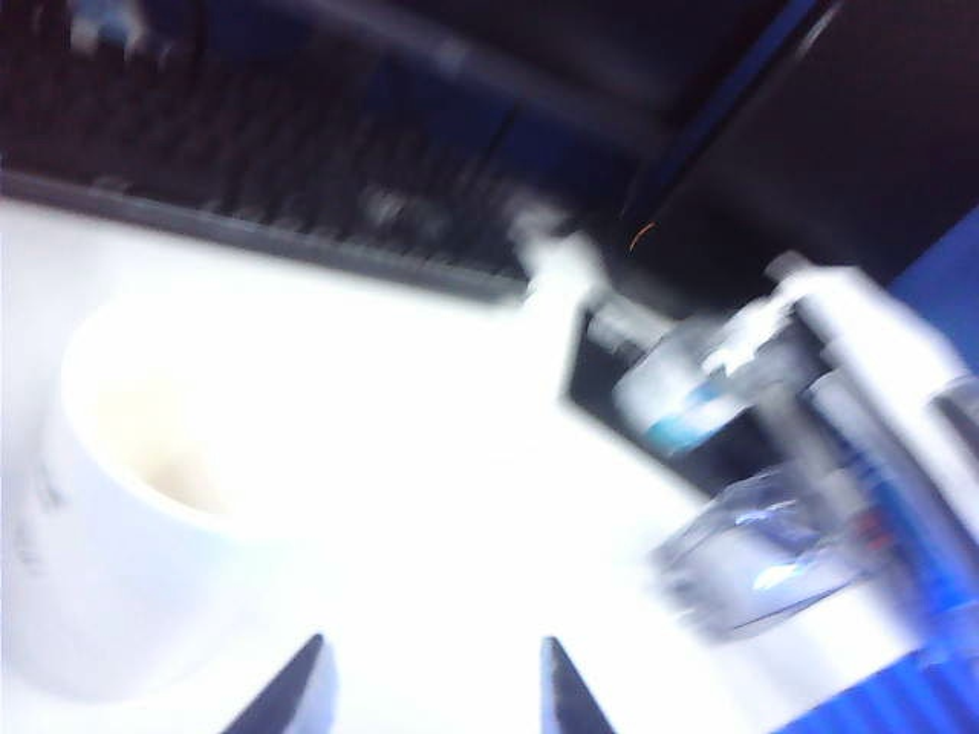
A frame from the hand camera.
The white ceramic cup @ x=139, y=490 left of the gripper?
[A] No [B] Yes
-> [B] Yes
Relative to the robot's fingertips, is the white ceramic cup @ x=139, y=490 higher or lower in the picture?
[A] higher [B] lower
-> [A] higher
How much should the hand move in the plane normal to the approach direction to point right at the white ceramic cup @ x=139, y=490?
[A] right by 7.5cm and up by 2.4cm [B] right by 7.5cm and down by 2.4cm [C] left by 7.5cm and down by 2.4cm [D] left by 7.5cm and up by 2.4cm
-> [C] left by 7.5cm and down by 2.4cm
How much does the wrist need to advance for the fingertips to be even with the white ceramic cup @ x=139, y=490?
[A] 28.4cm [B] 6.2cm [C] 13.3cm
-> [B] 6.2cm
